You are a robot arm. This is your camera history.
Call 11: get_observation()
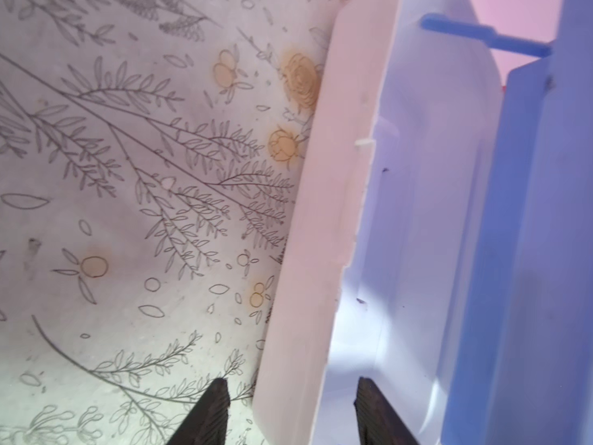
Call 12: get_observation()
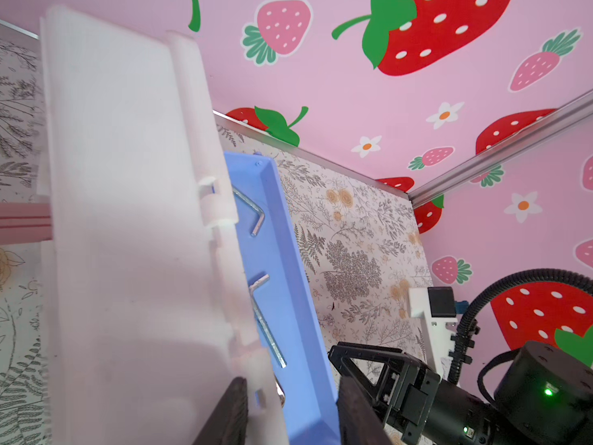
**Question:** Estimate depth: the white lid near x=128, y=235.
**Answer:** about 0.099 metres

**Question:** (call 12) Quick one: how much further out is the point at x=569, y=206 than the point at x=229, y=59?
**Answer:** about 0.136 metres

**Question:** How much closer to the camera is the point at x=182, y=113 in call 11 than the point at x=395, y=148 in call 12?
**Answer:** 0.475 metres

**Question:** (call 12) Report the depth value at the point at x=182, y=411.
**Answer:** about 0.089 metres

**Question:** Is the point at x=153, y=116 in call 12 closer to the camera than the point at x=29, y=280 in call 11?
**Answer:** no

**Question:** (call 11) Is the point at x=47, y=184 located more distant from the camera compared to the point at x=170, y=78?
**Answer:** no

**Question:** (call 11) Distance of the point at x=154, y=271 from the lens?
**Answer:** about 0.119 metres

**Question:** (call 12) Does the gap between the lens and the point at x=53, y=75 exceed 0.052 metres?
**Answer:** yes

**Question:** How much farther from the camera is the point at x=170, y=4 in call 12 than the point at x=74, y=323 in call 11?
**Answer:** 0.225 metres

